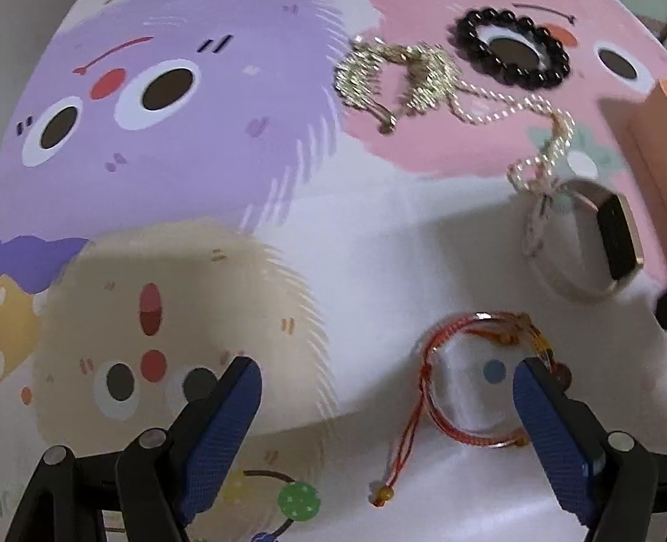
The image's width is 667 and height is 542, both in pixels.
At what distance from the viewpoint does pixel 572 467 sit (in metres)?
0.06

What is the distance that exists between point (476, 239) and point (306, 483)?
0.13 metres

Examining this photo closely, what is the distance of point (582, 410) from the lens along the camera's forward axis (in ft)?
0.24

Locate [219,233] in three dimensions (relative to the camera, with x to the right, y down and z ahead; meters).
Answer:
(-0.056, -0.018, 0.177)

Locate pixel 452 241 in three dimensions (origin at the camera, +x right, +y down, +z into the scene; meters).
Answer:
(0.055, -0.013, 0.168)

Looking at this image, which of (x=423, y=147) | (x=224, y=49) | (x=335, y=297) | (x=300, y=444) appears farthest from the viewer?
(x=224, y=49)

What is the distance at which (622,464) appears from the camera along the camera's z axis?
0.05m

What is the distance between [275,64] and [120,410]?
216 millimetres

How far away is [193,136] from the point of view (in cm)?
19.9

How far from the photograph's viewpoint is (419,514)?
0.13m

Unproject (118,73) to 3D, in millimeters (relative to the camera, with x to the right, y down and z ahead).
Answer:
(-172, -149, 230)

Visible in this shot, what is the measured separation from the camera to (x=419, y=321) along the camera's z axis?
15.7 centimetres

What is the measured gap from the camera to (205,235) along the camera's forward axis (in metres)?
0.18

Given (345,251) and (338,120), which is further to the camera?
(338,120)

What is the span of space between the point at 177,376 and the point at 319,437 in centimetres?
6.8

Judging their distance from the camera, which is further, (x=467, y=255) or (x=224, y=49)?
(x=224, y=49)

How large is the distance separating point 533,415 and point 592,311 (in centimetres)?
9.8

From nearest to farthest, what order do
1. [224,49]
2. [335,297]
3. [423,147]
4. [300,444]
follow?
[300,444]
[335,297]
[423,147]
[224,49]

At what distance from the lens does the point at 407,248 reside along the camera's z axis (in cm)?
16.8

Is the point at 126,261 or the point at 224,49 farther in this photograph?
the point at 224,49

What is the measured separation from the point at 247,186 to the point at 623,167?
0.738 ft

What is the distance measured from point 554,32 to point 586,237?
0.20 metres

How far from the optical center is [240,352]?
0.516ft
